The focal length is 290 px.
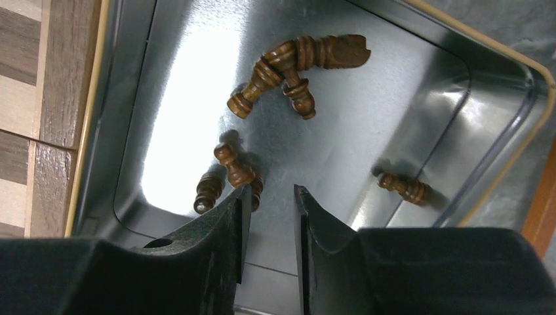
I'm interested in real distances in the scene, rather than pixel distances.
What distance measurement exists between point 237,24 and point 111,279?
0.141 metres

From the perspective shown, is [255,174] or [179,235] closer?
[179,235]

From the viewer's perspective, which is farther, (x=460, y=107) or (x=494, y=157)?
(x=460, y=107)

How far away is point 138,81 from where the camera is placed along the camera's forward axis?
15.6 centimetres

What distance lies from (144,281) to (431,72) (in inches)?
6.98

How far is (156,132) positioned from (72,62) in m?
0.053

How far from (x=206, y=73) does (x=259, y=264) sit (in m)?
0.142

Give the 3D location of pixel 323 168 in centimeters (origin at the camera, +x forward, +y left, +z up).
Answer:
(18.6, -2.6, -0.8)

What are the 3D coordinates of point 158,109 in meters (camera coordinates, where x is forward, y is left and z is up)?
(0.163, 0.072, 0.027)

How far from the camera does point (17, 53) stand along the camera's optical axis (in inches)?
5.02

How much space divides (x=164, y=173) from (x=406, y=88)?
15.8 cm

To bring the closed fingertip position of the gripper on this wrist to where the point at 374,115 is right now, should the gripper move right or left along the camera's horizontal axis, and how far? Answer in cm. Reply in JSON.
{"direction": "right", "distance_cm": 6.1}

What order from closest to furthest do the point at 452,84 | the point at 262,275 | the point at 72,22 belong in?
the point at 72,22 → the point at 452,84 → the point at 262,275

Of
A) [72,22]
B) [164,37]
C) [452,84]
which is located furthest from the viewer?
[452,84]

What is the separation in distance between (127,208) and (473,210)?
20.2 centimetres

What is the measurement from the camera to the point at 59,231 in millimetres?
166

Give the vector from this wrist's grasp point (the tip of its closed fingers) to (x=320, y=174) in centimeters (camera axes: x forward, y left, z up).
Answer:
(3.9, -3.0, 0.6)

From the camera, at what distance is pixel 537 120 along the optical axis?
0.125m

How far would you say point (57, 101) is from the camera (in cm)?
13.7

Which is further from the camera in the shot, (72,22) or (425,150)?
(425,150)

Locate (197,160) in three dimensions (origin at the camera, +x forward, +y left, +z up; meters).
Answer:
(0.178, 0.054, -0.003)

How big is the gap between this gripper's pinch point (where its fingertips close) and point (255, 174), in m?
0.030

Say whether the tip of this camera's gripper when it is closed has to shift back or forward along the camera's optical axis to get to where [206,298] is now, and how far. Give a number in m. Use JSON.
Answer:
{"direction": "back", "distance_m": 0.081}

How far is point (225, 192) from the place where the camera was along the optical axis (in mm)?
183

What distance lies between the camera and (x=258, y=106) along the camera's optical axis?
16.7cm

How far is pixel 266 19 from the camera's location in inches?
5.88

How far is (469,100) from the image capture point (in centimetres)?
17.1
